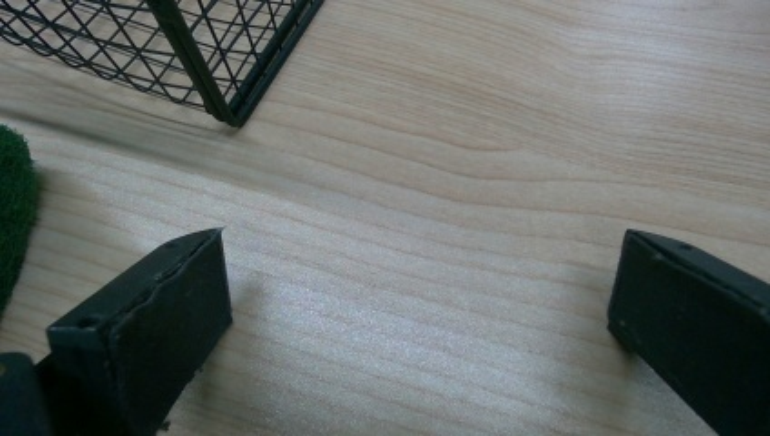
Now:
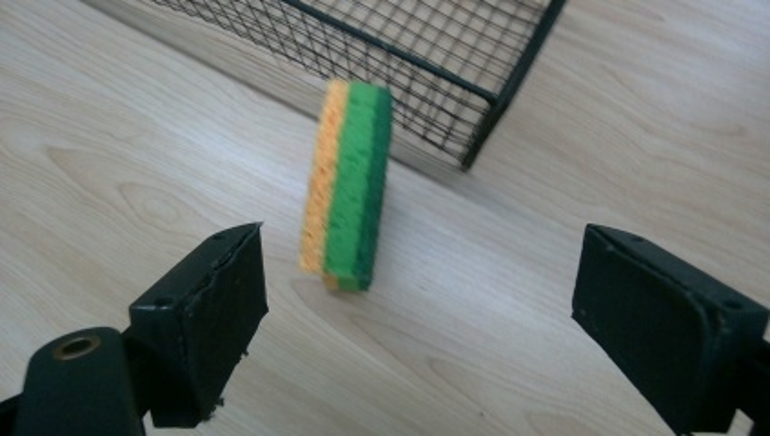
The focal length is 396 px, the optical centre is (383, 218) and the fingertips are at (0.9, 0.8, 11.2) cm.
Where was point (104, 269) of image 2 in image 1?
out of view
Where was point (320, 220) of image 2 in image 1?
out of view
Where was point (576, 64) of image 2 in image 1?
out of view
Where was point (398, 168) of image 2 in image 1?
[94, 150]
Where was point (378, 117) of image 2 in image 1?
out of view
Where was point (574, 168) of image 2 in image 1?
[448, 93]
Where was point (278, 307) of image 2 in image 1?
out of view
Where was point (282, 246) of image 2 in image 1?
out of view
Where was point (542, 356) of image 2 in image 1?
out of view
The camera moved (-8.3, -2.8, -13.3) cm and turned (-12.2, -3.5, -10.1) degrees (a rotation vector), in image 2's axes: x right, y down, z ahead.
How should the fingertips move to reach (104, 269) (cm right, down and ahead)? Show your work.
Same point in image 1: out of view, so can't triangulate
Estimated depth ~ 23.0 cm
Right of the camera ~ -16.4 cm
Down from the camera ~ 3.0 cm
Offset = (right, down, depth) - fingertips = (-16.4, 3.0, 23.0) - (0.9, 0.8, 11.2) = (-17.3, 2.2, 11.8) cm
Between the fingers? no
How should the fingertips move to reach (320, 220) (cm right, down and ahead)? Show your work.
Same point in image 1: out of view, so can't triangulate
Estimated depth ~ 13.7 cm
Right of the camera = (x - centre x) * depth / focal length = (320 - 383) * 13.7 / 396 = -2.2 cm
Down from the camera = (y - centre y) * depth / focal length = (220 - 218) * 13.7 / 396 = 0.1 cm
Offset = (right, down, depth) - fingertips = (-2.2, 0.1, 13.7) - (0.9, 0.8, 11.2) = (-3.1, -0.7, 2.5) cm
Between the fingers? no
